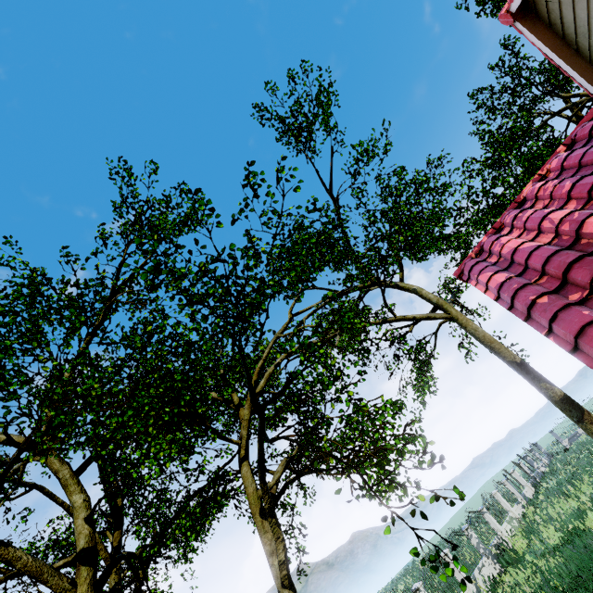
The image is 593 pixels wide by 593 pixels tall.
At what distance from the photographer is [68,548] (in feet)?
48.3

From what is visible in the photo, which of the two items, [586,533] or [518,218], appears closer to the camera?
[518,218]

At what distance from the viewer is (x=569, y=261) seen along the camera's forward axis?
3.55m

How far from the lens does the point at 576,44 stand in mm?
6473

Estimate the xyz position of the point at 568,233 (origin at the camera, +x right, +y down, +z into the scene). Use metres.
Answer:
(3.62, -0.83, 3.94)

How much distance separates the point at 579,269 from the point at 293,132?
86.2ft

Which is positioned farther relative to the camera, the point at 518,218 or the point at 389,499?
the point at 389,499

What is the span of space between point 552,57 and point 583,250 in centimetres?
632

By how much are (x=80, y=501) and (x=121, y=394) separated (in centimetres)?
435

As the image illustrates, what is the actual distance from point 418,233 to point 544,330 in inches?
682

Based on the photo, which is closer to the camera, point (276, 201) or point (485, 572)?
point (276, 201)

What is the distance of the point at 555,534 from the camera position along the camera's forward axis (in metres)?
13.7

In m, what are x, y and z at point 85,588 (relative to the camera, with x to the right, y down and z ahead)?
(-4.98, 6.91, 7.00)

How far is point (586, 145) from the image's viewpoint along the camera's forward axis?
4.79 metres

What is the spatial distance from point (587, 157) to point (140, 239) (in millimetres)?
6985

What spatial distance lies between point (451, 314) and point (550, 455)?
25747 mm

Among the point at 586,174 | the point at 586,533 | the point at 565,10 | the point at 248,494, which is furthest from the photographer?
the point at 586,533

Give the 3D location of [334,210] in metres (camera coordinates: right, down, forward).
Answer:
(0.80, -1.82, 6.31)

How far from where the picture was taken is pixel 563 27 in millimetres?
6293

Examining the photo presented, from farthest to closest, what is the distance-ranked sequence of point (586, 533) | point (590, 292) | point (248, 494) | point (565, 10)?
point (586, 533) → point (248, 494) → point (565, 10) → point (590, 292)

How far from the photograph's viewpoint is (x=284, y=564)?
329 inches

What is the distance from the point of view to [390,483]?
32.6 ft

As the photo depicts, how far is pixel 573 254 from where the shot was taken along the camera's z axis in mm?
3609
